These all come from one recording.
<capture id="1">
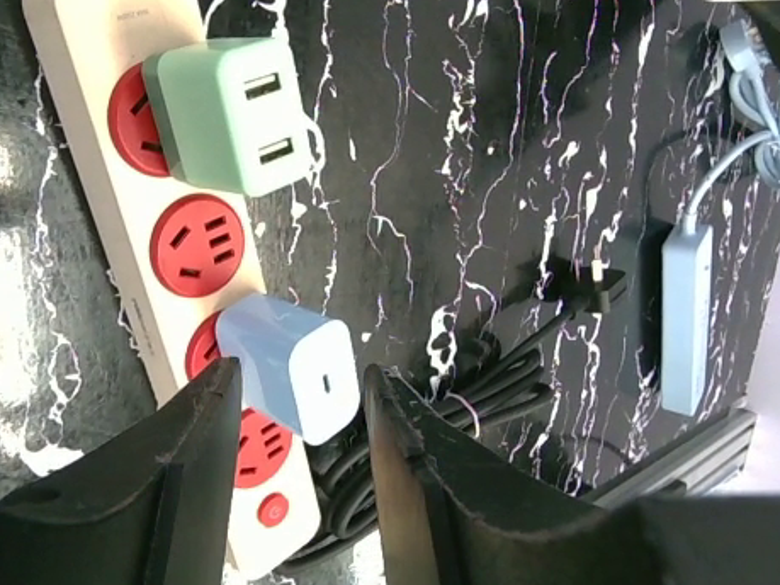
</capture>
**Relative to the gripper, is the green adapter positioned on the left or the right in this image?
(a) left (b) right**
a

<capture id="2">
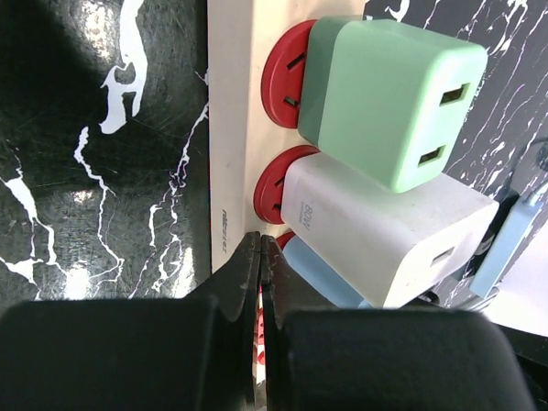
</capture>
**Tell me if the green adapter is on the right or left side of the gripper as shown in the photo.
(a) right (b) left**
a

